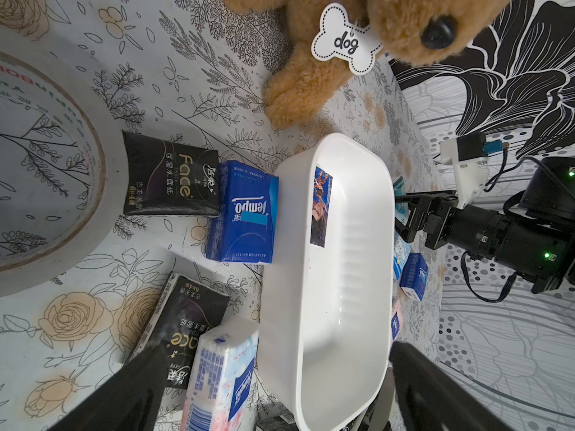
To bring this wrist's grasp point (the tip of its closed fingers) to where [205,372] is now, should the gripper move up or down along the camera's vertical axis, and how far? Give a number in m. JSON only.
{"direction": "down", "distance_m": 0.044}

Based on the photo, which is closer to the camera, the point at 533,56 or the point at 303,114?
the point at 303,114

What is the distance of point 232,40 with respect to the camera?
218 mm

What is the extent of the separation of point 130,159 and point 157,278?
0.08 metres

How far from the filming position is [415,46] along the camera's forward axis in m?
0.15

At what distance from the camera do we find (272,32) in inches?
10.03

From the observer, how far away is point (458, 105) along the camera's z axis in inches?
20.88

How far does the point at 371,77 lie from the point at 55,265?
463mm

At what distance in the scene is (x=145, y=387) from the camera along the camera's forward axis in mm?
84

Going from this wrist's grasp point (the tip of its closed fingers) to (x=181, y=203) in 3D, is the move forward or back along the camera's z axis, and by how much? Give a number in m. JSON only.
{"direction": "forward", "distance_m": 0.063}

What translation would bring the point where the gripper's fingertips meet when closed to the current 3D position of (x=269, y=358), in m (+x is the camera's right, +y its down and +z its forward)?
(-0.011, 0.064, 0.113)

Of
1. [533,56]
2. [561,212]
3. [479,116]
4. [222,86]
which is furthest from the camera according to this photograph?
[479,116]

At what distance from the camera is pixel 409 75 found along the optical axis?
0.49m

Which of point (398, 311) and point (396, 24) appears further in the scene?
point (398, 311)

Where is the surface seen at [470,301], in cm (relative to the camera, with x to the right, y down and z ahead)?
(52.4, 23.4, 73.1)

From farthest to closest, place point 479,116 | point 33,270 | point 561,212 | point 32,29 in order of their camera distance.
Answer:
point 479,116, point 561,212, point 32,29, point 33,270

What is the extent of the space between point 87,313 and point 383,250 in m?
0.29

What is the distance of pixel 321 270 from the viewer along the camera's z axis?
1.000 ft

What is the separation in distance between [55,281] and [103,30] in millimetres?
147

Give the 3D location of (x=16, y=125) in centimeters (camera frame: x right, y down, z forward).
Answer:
(-14.3, -4.4, 12.0)

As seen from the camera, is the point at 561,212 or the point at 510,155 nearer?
the point at 561,212

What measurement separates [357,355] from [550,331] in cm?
64.7

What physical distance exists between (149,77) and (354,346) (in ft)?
1.09

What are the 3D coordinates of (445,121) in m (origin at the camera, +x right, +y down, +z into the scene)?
(0.354, -0.200, 0.573)

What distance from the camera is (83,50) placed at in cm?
14.1

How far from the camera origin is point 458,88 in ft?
1.64

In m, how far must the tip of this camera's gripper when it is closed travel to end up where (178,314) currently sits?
0.09
